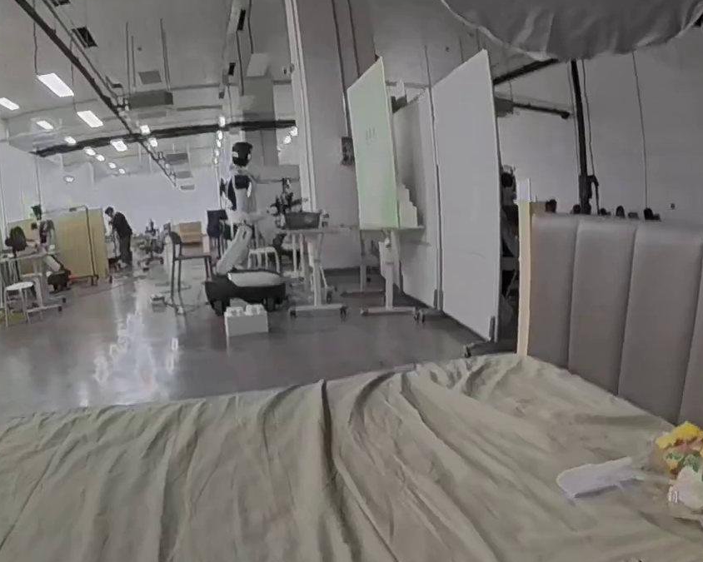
The spot at pixel 595,390 appears at a camera distance of 0.9 meters.
Looking through the camera, the spot at pixel 181,384 is about 2.5 meters away.
The spot at pixel 198,96 is more remote from the camera than the spot at pixel 514,371 by 6.4 meters.
The distance between the lens and the spot at pixel 233,526 is 0.5 meters.
The straight-line distance between the spot at pixel 181,384 and the spot at pixel 514,371 is 2.0 meters.
Measured from the camera, the spot at pixel 296,7 is 5.7 meters away.
The spot at pixel 344,77 lies at roughly 6.0 meters from the camera.
As the crow flies, the spot at pixel 296,7 to the spot at pixel 595,390 is 6.2 meters.
